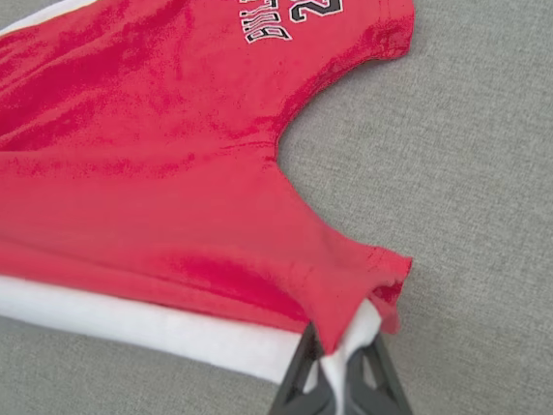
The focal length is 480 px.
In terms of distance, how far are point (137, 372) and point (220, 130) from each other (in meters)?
0.14

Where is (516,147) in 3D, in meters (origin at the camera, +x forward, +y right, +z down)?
(0.219, 0.113, -0.029)

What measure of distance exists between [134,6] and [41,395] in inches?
9.23

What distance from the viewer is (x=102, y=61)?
0.31 metres

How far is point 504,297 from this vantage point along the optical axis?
7.27 inches

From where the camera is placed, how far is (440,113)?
0.811 feet

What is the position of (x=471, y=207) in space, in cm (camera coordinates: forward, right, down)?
(21.2, 8.9, -0.1)

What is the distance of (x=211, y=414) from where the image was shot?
221 millimetres

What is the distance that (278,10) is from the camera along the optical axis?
28.3 centimetres

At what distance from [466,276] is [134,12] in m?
0.24

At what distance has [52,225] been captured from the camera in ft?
0.86

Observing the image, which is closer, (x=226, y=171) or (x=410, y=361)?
(x=410, y=361)

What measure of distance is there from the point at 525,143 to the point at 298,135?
0.12m

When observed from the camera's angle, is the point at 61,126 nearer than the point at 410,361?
No

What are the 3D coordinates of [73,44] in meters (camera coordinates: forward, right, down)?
(0.322, -0.121, -0.097)

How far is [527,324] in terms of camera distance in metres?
0.18

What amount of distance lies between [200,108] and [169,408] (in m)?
0.16

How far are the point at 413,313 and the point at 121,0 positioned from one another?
0.25 meters

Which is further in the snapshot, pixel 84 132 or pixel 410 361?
pixel 84 132

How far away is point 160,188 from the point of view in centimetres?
26.5

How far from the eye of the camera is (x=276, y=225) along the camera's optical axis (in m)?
0.23
